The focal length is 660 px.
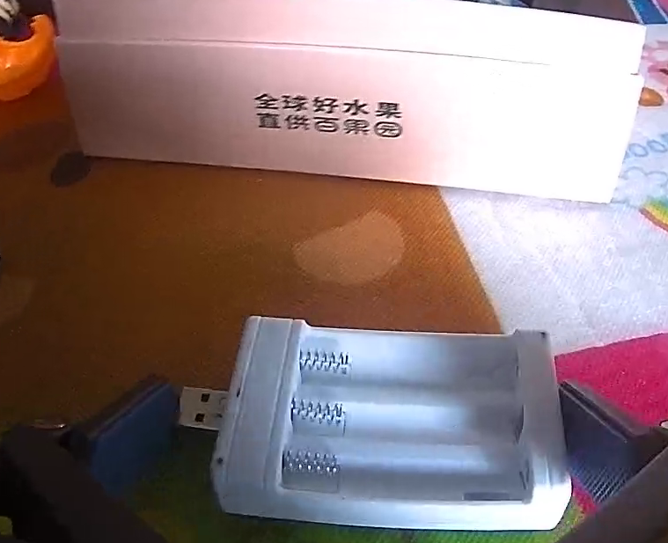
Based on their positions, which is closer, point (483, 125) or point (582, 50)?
point (582, 50)

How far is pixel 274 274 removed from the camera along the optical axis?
19.5cm

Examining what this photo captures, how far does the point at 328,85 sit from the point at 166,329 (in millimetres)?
89

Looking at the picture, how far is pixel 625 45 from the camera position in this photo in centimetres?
17.3

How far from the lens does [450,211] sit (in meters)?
0.213

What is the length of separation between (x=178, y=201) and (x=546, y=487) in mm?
158

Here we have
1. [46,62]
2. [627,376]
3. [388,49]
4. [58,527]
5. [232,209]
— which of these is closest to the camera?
[58,527]

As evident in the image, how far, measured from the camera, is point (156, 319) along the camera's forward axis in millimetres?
183

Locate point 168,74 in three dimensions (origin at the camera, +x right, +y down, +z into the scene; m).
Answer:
(-0.056, -0.065, 0.207)

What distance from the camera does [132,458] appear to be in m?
0.107

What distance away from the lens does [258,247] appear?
203 mm

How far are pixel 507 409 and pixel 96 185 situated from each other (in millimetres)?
171

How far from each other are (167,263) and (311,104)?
6.8cm

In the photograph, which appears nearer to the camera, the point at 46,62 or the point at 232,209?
the point at 232,209

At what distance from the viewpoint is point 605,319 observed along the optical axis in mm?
177

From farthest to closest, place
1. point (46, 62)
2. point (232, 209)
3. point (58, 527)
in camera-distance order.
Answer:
point (46, 62), point (232, 209), point (58, 527)

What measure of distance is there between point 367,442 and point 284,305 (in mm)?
72

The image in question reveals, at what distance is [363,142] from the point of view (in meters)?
0.212

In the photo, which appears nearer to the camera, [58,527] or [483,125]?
[58,527]

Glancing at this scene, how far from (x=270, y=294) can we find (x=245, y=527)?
0.240 feet

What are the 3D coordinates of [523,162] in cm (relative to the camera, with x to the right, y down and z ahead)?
(6.2, -3.5, 20.6)

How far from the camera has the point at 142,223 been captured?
8.39 inches

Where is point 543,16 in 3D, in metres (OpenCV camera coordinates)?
(0.060, -0.073, 0.172)
